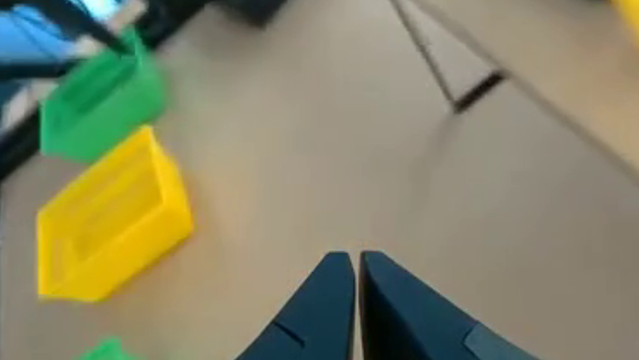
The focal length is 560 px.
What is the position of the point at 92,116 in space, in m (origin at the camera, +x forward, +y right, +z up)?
(0.655, -0.266, 0.074)

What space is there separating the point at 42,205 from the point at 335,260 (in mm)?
730

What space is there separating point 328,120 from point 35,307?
39.4cm

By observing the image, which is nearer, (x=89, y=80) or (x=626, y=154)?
(x=626, y=154)

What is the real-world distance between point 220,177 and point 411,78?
0.690 ft

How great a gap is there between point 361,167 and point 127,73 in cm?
37.6

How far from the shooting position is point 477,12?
0.29 metres

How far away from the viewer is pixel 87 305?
57.1 centimetres

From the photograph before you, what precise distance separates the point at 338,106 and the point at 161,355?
0.27 meters

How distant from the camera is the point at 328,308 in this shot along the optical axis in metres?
0.08

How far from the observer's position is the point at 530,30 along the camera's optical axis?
26.3 cm

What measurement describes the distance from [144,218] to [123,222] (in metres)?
0.10

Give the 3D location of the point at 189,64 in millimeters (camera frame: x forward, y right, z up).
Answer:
(718, -166, 147)

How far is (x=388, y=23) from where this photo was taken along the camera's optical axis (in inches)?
21.62

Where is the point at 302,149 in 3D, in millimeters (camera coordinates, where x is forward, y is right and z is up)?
(521, -16, 28)

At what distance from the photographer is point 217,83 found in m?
0.66

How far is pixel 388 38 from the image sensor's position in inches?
21.20

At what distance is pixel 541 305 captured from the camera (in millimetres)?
337

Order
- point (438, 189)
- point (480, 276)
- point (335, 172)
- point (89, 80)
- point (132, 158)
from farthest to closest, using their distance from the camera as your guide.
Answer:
point (89, 80) > point (132, 158) > point (335, 172) > point (438, 189) > point (480, 276)

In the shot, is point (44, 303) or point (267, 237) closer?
point (267, 237)

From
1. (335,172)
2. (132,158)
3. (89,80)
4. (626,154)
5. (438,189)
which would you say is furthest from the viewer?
(89,80)

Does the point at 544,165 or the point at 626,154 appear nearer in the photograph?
the point at 626,154

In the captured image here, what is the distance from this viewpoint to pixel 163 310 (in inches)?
19.97
